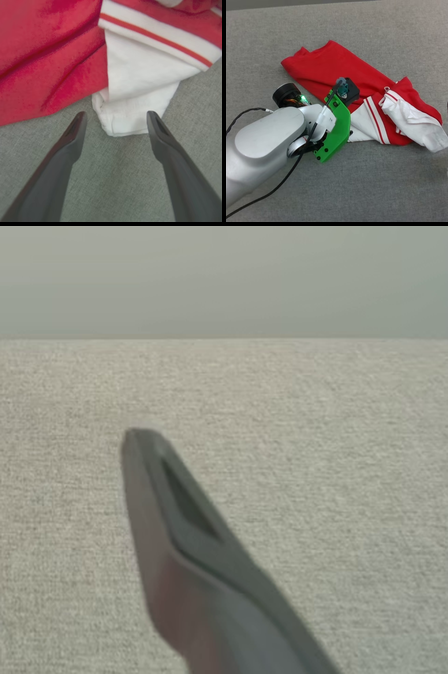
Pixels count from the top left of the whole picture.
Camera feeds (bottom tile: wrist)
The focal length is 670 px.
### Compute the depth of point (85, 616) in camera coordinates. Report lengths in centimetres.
Approx. 22.9cm

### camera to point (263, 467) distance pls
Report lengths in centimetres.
Approx. 31.6cm

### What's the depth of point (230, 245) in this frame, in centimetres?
Approx. 58.5cm

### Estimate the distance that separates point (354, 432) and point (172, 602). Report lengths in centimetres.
Approx. 27.3cm

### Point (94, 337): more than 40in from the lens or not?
No

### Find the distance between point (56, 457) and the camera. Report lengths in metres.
Approx. 0.293m

